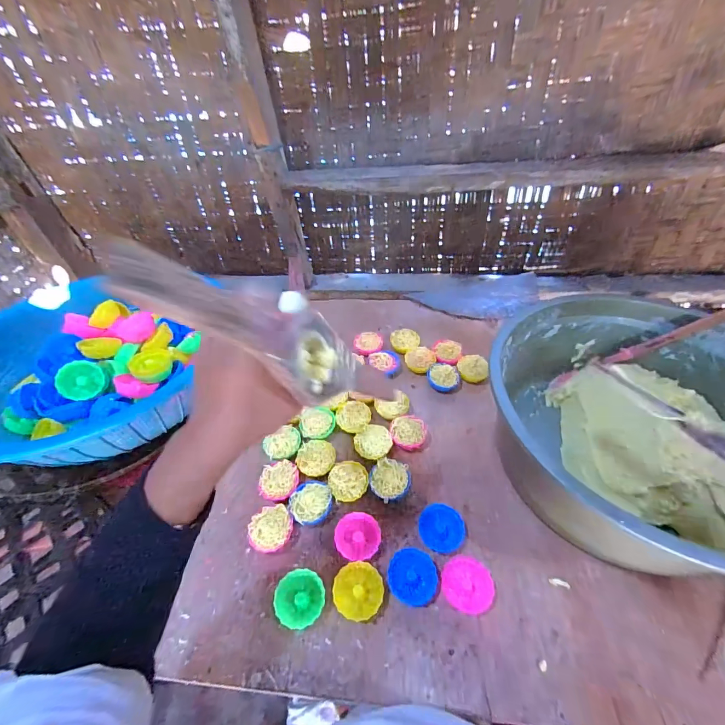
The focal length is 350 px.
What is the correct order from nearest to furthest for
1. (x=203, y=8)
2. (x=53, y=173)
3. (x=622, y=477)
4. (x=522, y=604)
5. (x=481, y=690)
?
(x=481, y=690), (x=522, y=604), (x=622, y=477), (x=203, y=8), (x=53, y=173)

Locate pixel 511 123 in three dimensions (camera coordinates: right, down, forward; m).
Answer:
(0.317, -0.508, 0.742)

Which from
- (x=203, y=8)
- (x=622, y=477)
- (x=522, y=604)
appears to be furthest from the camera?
(x=203, y=8)

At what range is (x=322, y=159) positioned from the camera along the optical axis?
84.2 cm

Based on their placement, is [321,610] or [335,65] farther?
[335,65]

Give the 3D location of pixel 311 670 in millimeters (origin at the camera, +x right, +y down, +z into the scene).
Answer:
(-58, 346, 393)

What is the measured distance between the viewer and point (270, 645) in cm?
41.3

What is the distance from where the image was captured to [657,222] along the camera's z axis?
2.678ft

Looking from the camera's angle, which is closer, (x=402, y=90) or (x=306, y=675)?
(x=306, y=675)

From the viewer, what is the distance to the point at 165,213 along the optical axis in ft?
3.084

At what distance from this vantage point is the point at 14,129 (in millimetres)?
783

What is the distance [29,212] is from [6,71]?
0.290 metres

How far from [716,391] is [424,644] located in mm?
567

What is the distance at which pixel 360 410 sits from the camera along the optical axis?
2.002 feet

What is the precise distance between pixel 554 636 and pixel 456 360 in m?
0.427

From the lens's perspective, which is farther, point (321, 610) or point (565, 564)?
point (565, 564)

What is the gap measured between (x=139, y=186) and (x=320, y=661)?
1.068m

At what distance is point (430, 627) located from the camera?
0.420m

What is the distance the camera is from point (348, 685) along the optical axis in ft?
1.254

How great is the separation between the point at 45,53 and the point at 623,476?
127.9 cm

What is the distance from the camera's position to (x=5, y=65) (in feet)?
2.317

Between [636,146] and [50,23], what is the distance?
1.182m

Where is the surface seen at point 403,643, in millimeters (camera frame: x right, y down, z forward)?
(49, 330, 411)
